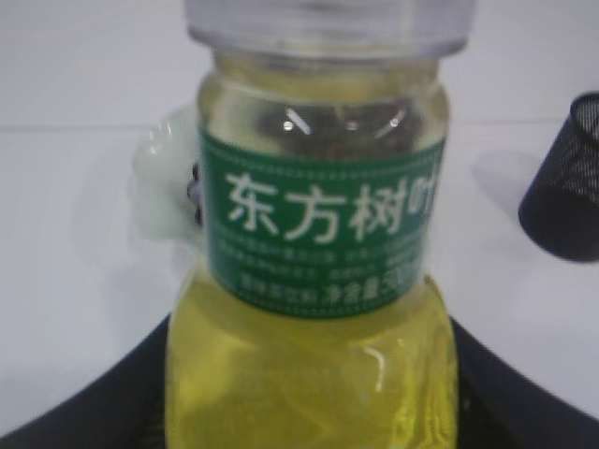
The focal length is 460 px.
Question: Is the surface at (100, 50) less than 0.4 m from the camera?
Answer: No.

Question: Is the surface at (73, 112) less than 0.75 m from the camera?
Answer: Yes.

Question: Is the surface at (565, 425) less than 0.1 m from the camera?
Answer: Yes.

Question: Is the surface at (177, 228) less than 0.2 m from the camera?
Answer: No.

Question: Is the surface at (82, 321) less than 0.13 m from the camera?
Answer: No.

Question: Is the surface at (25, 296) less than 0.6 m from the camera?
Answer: Yes.

